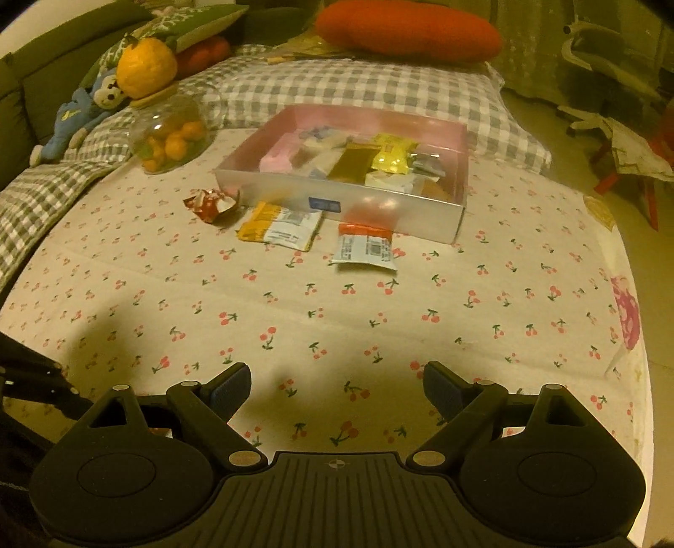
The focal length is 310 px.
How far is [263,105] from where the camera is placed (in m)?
0.433

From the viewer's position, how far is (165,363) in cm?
21.9

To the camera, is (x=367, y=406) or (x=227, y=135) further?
(x=227, y=135)

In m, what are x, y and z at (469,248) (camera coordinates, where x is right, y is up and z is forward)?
(0.122, 0.039, 0.273)

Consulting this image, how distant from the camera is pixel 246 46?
70.0cm

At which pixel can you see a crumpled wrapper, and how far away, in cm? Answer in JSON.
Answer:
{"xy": [211, 203], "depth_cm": 29.1}

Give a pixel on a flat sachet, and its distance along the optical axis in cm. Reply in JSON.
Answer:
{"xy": [280, 226], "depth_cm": 28.4}

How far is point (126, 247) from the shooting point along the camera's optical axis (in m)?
0.315

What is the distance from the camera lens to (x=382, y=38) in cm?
40.2

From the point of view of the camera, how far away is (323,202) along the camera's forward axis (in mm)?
289

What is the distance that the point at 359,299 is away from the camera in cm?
24.5

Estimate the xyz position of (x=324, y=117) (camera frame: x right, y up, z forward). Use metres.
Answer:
(-0.020, 0.253, 0.411)

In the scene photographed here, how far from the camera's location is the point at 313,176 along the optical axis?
306 mm

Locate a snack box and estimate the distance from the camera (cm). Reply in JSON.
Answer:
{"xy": [337, 198], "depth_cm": 28.0}

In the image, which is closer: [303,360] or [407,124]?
[303,360]

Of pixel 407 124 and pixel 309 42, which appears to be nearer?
pixel 407 124

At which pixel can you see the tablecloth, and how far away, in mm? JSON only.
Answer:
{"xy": [337, 321], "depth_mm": 234}

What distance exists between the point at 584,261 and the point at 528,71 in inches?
74.26

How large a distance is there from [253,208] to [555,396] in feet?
1.050

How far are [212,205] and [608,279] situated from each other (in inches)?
16.67

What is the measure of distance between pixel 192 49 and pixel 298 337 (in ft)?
2.679
